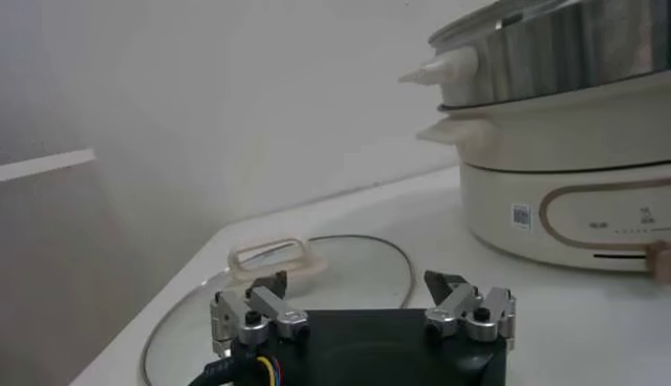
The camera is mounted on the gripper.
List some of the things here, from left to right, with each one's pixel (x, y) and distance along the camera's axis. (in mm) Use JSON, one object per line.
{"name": "glass pot lid", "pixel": [360, 272], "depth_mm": 383}
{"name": "white electric cooker", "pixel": [558, 120], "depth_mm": 241}

